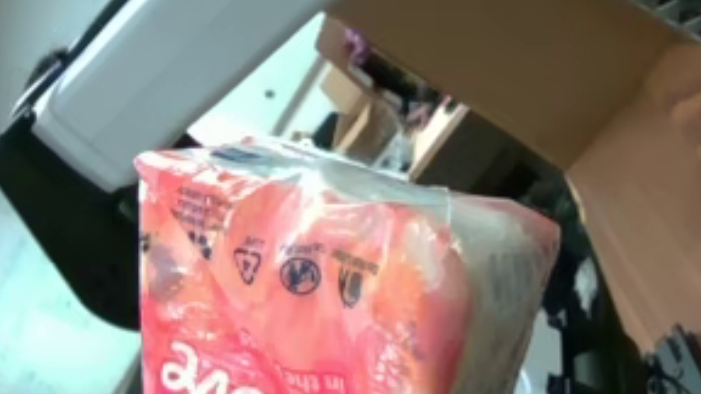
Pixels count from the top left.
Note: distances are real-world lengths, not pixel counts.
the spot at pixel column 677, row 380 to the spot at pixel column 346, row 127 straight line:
1.93 metres.
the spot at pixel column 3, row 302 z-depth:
3.07 metres.
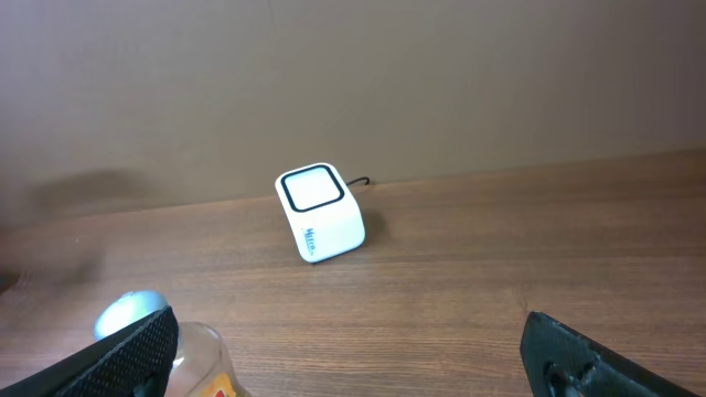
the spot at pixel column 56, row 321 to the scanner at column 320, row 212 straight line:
0.36 metres.
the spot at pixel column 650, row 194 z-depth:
0.45 metres.
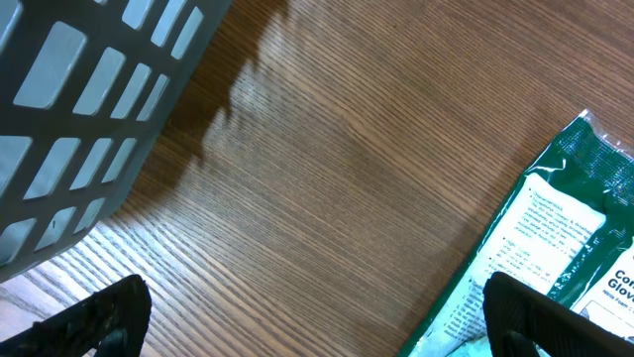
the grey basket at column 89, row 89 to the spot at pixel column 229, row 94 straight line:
0.09 metres.
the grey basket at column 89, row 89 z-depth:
0.13 metres.
